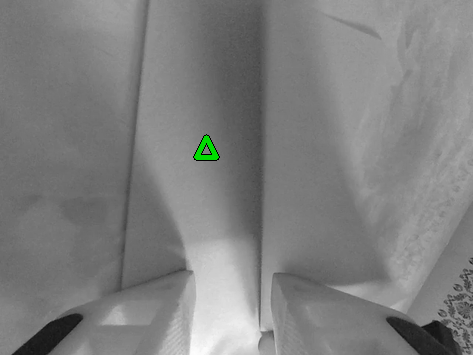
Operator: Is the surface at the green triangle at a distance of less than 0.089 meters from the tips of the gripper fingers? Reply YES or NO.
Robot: YES.
